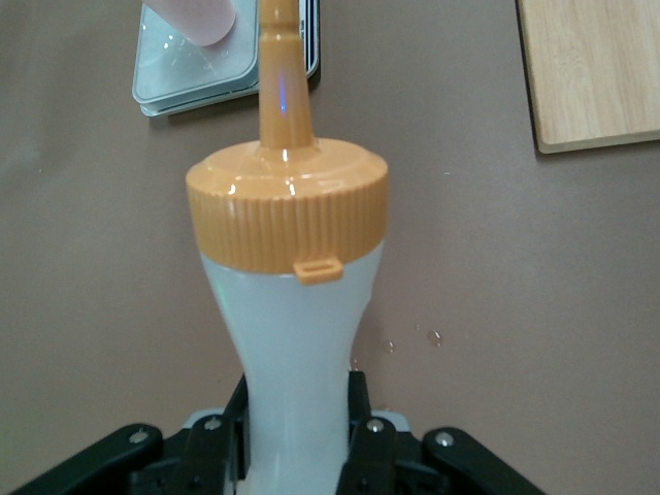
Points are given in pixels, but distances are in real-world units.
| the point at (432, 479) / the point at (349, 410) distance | 34 mm. |
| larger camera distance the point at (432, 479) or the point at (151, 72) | The point at (151, 72). |
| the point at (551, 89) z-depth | 297 mm. |
